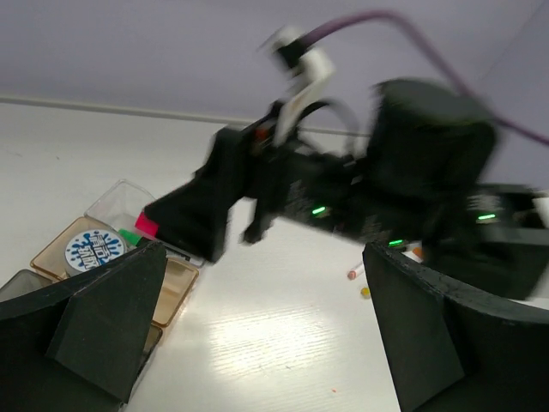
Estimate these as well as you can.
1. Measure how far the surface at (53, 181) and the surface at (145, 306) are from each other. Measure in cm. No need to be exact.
47 cm
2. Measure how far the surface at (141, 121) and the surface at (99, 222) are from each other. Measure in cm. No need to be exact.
32 cm
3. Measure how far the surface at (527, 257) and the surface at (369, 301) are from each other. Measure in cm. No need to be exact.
35 cm
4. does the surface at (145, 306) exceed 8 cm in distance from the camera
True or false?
True
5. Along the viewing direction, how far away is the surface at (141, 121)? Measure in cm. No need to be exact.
65 cm
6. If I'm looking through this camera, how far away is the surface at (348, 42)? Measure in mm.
725 mm
